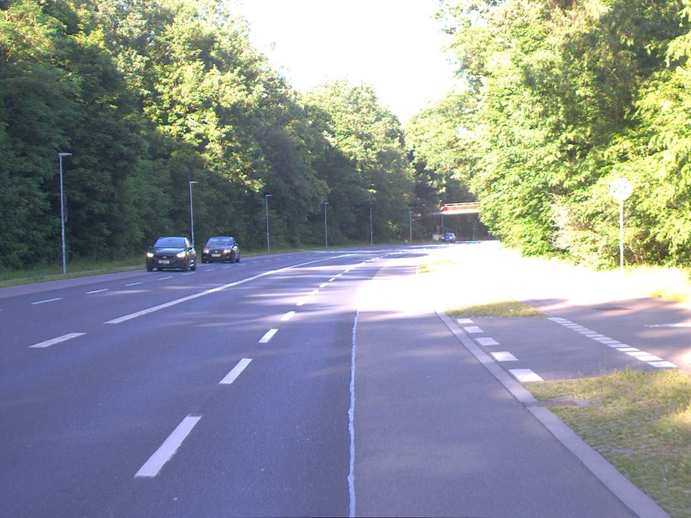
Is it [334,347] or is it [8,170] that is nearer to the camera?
[334,347]

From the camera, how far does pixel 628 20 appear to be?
1958 inches

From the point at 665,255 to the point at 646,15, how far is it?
8.85m

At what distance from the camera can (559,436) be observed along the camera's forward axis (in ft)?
38.0

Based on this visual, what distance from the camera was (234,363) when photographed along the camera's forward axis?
17446mm

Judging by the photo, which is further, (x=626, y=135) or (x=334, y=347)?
(x=626, y=135)

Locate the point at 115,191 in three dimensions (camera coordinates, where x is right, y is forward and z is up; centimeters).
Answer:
(-1161, 7492, 343)

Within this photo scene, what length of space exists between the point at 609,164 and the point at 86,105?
32.3 meters

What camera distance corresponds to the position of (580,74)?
54268 millimetres

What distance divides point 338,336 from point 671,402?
31.8ft

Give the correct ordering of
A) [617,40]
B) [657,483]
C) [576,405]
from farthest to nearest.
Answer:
[617,40] > [576,405] > [657,483]

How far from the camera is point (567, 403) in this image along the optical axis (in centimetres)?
1375

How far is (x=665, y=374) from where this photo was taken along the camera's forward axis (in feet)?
52.0

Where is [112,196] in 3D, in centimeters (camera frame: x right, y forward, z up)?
(-1205, 7646, 322)

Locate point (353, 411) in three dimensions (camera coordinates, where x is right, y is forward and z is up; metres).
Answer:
(0.06, 12.79, -1.31)

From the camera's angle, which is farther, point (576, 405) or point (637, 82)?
point (637, 82)

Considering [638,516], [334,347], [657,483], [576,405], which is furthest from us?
[334,347]

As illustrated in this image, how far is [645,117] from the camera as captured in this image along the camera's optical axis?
185ft

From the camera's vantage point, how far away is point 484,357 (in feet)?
62.1

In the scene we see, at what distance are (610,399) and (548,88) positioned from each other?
127 ft

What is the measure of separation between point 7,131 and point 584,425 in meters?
48.8

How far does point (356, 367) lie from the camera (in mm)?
16947

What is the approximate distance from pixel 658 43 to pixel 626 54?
1605 millimetres
